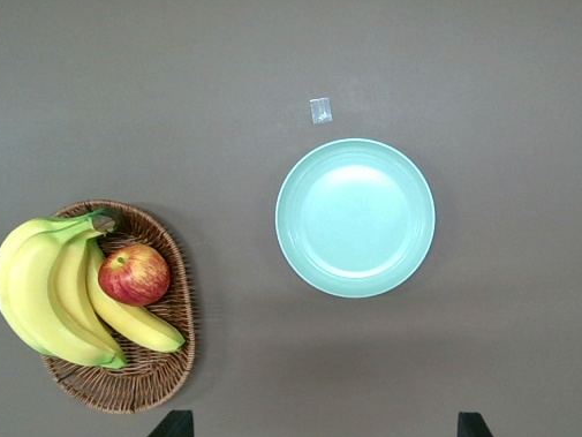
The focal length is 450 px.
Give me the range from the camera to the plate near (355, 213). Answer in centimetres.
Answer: Depth: 57.1 cm.
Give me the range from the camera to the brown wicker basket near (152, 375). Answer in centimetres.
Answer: Depth: 59.7 cm.
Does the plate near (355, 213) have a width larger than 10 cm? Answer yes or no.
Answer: Yes.
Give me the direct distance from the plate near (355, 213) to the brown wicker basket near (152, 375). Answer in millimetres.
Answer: 347 mm
